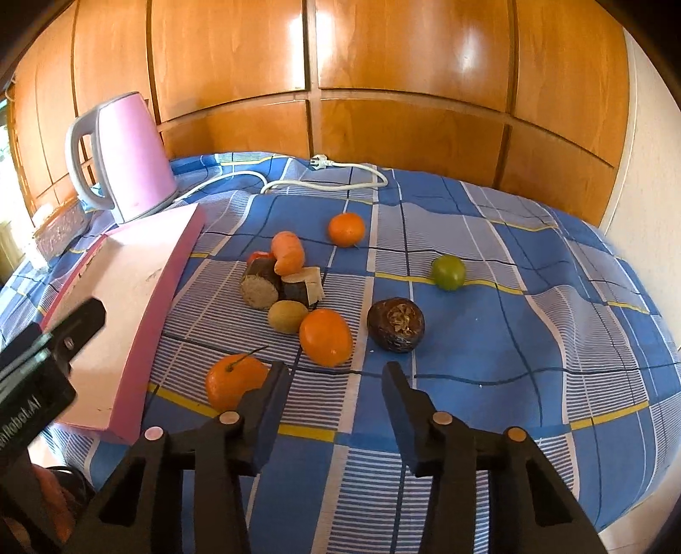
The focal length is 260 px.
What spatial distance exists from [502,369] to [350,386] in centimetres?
11.3

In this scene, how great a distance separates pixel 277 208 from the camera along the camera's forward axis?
32.4 cm

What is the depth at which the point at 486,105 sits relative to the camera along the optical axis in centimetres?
33.2

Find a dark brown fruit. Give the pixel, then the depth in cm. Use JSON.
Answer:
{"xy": [396, 325], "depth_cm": 17.3}

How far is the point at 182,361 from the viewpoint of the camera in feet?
0.55

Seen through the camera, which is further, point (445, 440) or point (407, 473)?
point (407, 473)

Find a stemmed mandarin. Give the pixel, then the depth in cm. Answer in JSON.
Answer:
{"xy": [233, 380], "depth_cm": 13.0}

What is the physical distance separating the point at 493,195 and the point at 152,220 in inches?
22.47

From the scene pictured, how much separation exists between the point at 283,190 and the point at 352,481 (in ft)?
1.19

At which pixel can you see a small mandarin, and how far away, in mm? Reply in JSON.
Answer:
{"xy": [346, 229], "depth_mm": 258}

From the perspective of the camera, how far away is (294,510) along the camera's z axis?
0.329ft

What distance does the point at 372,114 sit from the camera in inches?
15.69

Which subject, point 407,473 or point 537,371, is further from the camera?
point 537,371

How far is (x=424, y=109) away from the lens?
37.2 centimetres

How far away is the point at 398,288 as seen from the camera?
0.754 feet

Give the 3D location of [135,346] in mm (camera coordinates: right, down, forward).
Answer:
(-137, 34, 140)

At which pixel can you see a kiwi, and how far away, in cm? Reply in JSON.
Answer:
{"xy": [287, 316], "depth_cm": 18.2}

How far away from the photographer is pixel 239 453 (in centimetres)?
6.2

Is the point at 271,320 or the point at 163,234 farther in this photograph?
the point at 163,234

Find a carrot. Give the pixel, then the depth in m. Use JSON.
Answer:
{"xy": [290, 252], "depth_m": 0.198}

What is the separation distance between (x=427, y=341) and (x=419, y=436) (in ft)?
0.41

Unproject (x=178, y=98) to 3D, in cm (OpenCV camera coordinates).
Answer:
(-35.1, -44.5, 37.7)
